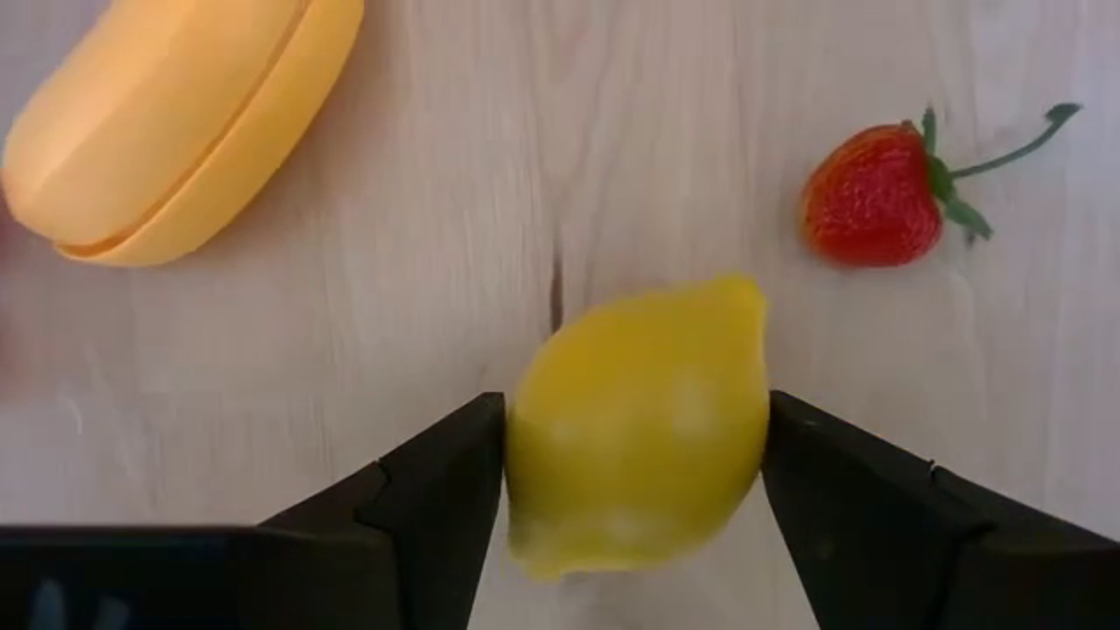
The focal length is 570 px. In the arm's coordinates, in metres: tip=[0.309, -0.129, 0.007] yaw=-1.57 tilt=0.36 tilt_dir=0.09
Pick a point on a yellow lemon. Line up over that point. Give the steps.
Yellow lemon: pixel (641, 447)
Where the gripper would land: (617, 420)
Error right in the picture ~ 0.002 m
Error up in the picture ~ 0.000 m
Picture right, in the arm's axes = (cos(yaw), sin(yaw)) = (cos(-1.57), sin(-1.57)) = (0.001, -1.000)
Picture up, in the arm's axes = (-sin(yaw), cos(yaw)) = (1.000, 0.001)
Move = error right * picture right + error up * picture up = 0.002 * (0.001, -1.000) + 0.000 * (1.000, 0.001) = (0.000, -0.002) m
Target = tip + move = (0.309, -0.129) + (0.000, -0.002) = (0.309, -0.131) m
Length of the move = sqrt(0.000**2 + (-0.002)**2) = 0.002 m
Lined up before the move (within 0.02 m)? 0.002 < 0.02, so yes
